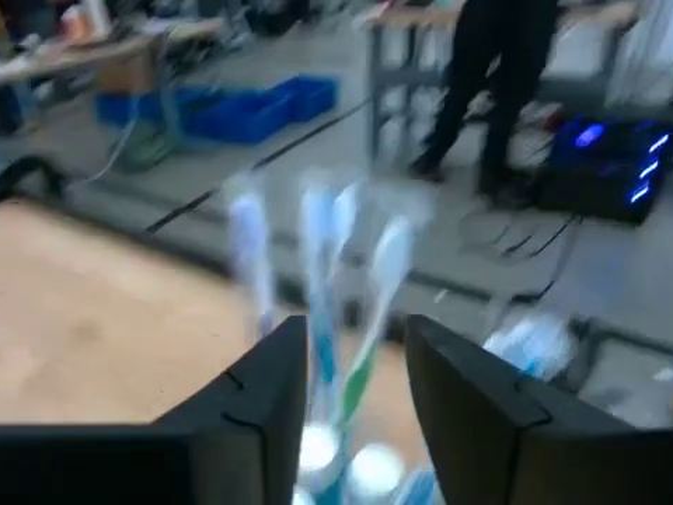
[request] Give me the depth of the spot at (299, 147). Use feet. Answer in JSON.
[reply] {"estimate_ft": 9.9}
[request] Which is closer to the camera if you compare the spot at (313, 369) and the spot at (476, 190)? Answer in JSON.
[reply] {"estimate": "spot at (313, 369)"}
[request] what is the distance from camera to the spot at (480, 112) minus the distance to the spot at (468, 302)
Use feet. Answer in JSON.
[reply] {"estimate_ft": 2.5}
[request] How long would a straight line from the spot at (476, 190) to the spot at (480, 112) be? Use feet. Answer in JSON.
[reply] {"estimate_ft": 1.4}
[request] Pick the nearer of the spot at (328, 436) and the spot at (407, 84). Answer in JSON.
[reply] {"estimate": "spot at (328, 436)"}
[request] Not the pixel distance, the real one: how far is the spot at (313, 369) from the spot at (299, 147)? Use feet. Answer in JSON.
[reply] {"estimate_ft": 9.5}
